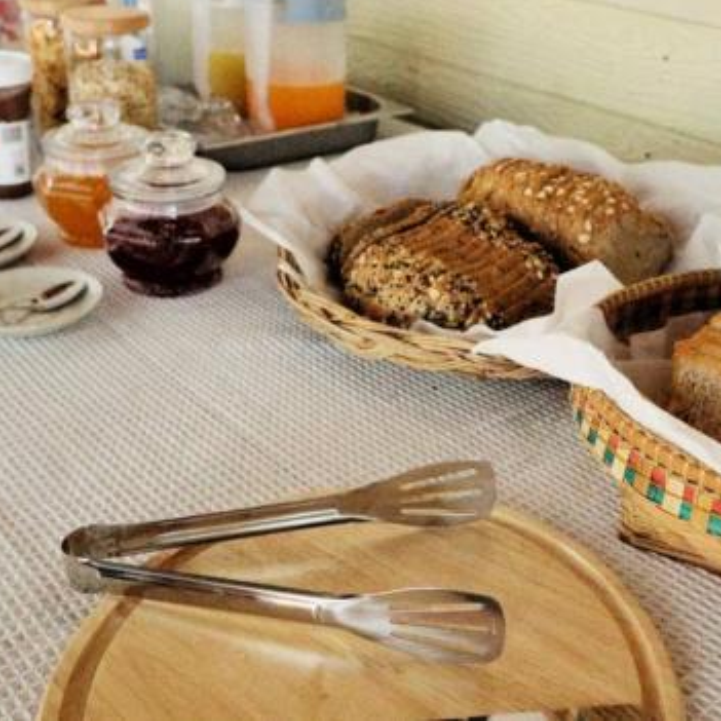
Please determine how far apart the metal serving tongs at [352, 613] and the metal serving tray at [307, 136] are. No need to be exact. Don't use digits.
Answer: seven hundred five millimetres
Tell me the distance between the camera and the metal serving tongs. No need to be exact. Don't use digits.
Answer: seven hundred thirty-six millimetres
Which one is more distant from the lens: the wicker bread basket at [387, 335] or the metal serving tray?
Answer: the metal serving tray
